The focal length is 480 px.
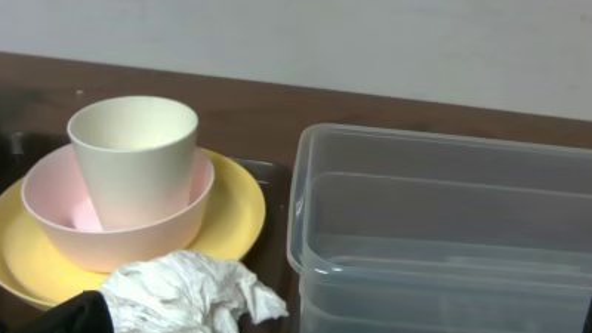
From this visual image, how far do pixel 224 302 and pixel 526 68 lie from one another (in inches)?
18.87

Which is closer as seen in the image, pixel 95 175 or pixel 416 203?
pixel 95 175

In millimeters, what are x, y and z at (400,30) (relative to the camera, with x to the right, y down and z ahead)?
(126, -163, 564)

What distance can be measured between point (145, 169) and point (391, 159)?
0.500 ft

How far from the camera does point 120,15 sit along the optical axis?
600 millimetres

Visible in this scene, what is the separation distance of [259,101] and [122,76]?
175 millimetres

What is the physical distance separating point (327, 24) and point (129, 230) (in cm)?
37.6

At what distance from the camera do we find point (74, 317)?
8.9 centimetres

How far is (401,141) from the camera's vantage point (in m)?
0.303

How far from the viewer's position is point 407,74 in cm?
59.2

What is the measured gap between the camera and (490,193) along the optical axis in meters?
0.323

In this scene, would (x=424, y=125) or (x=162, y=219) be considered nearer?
(x=162, y=219)

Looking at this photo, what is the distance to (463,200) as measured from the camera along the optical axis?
0.329 meters

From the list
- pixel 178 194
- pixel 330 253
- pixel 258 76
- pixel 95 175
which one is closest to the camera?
pixel 95 175

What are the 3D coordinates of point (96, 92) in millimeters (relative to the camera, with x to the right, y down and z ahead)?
(-223, -84, 561)

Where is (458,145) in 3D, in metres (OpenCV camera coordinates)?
(0.105, -0.013, 0.303)

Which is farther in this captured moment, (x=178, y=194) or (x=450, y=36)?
(x=450, y=36)

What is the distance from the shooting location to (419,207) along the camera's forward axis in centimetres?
33.6

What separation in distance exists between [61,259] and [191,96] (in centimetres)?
28.2

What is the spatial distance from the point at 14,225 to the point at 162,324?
0.153 m

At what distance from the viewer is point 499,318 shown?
20.7 centimetres

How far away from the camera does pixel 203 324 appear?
263 millimetres

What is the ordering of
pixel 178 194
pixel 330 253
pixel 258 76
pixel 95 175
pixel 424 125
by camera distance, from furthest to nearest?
pixel 258 76, pixel 424 125, pixel 330 253, pixel 178 194, pixel 95 175
